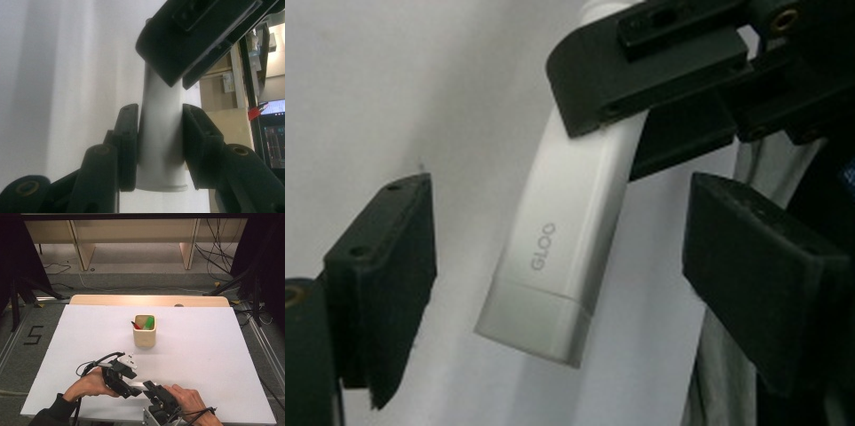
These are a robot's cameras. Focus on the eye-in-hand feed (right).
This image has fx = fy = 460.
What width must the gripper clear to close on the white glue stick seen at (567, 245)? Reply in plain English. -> Width-wise, the white glue stick seen at (567, 245) comes in at 2.0cm.
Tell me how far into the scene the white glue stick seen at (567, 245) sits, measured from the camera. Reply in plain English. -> Along the camera's viewing axis, the white glue stick seen at (567, 245) is 9.2cm out.
